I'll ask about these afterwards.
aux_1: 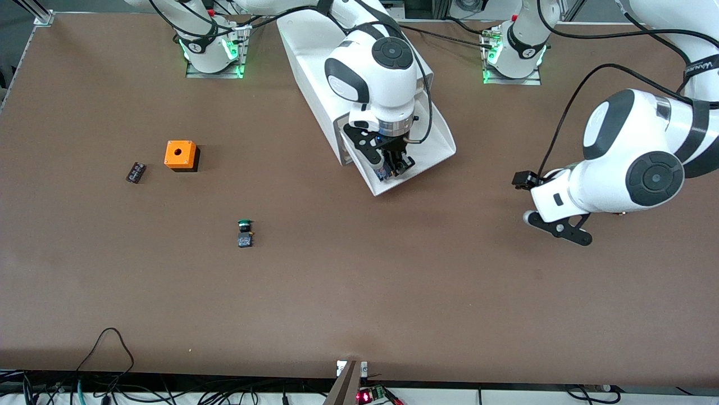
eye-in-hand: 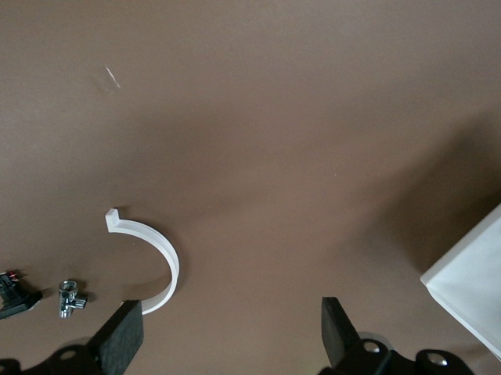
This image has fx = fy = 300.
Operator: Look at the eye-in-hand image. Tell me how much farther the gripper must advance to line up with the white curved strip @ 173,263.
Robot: 26.9 centimetres or so.
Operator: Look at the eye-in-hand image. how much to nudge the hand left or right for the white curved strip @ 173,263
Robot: Roughly 10.5 centimetres left.
